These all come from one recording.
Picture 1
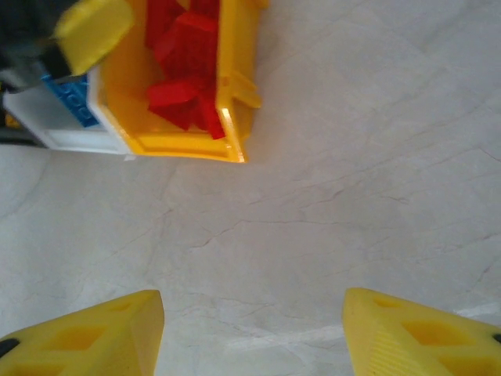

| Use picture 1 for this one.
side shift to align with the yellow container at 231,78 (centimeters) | left 1.3 |
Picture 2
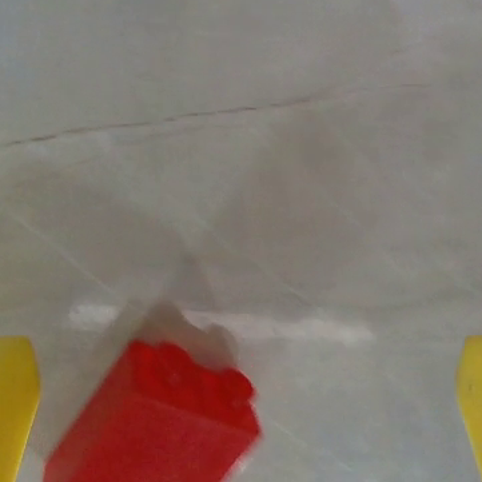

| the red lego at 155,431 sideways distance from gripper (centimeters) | left 1.8 |
